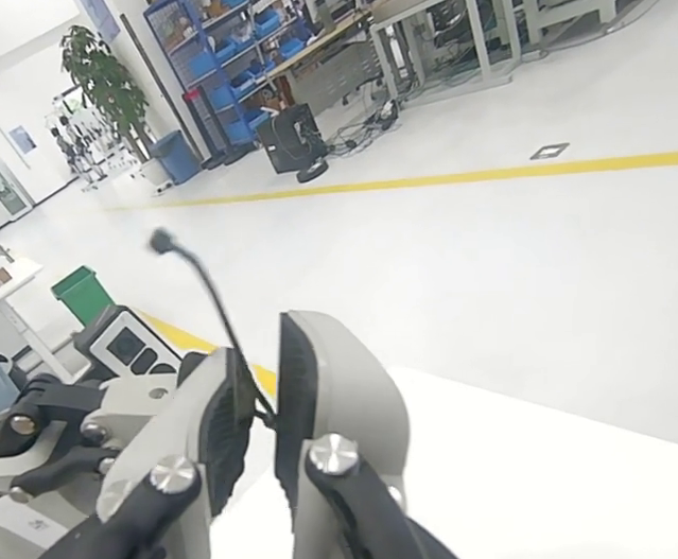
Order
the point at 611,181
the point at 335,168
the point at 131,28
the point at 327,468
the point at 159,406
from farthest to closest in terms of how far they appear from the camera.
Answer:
the point at 131,28
the point at 335,168
the point at 611,181
the point at 159,406
the point at 327,468

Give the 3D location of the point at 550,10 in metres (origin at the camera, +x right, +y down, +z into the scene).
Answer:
(1.252, -1.645, 3.590)

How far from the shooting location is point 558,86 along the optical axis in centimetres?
304.6

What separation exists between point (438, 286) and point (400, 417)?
1.84 metres

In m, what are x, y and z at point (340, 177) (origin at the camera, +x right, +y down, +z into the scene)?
(-0.039, -0.656, 3.387)

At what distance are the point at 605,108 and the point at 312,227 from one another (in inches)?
57.39

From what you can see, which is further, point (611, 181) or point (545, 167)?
point (545, 167)

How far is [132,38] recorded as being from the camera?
4449 mm

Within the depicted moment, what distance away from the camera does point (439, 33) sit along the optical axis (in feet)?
13.46

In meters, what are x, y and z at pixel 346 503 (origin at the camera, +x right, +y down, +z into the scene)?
(0.001, 0.038, 0.076)

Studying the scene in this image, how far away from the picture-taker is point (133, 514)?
0.07m

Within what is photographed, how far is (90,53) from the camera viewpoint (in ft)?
15.24

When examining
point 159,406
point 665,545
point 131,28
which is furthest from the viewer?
point 131,28

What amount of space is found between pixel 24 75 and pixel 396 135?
184.22 inches

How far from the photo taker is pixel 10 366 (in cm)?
221.7

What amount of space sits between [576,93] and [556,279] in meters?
1.57

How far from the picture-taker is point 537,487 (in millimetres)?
393

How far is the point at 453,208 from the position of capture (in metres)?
2.38

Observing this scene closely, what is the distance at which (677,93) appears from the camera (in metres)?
2.44

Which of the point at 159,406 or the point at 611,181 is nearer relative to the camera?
the point at 159,406

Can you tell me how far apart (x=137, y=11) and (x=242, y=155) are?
1.57 metres

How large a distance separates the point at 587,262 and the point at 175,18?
429.6 centimetres

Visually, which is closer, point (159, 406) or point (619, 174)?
point (159, 406)
